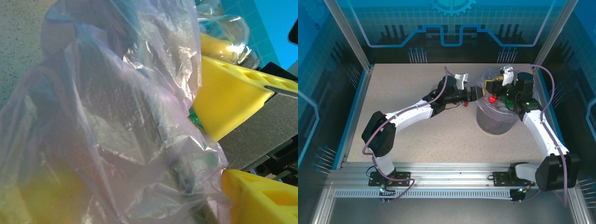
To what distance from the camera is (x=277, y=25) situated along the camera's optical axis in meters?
0.426

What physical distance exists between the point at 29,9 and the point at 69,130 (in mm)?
449

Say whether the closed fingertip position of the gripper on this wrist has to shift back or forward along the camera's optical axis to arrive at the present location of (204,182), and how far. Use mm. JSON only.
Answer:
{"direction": "back", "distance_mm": 24}

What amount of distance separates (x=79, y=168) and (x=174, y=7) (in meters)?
0.073

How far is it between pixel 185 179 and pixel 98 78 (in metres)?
0.049

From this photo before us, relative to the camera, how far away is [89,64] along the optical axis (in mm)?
65

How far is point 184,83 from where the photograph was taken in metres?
0.078

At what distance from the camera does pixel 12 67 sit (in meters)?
0.306

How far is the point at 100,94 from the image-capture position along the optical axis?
65 millimetres

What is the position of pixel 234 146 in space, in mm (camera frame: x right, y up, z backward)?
(43, -17, -91)

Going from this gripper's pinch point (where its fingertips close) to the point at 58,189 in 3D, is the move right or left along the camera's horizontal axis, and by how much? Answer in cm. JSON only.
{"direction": "left", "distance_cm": 3.1}

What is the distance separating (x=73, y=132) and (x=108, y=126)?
12mm

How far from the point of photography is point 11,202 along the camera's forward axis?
0.198 feet

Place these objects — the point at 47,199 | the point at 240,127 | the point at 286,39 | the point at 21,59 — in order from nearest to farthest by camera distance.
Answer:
1. the point at 47,199
2. the point at 240,127
3. the point at 21,59
4. the point at 286,39

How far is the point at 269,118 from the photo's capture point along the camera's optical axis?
0.080 meters

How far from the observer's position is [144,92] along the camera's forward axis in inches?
2.52

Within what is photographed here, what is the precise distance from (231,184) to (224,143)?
1.9 centimetres

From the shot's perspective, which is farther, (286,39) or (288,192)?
(286,39)

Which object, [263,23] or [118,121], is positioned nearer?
[118,121]

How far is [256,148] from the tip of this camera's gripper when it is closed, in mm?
56

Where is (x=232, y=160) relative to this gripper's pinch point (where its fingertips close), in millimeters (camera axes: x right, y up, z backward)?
(45, 8, -6)

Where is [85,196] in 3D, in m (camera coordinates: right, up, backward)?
(-0.021, -0.028, -0.060)

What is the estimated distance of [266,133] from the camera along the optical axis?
0.284ft

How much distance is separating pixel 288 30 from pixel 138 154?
1.718 feet

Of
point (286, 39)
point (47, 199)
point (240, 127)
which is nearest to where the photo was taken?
point (47, 199)

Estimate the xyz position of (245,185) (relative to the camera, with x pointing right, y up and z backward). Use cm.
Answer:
(3.8, -2.9, -7.1)

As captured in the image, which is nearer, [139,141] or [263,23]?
[139,141]
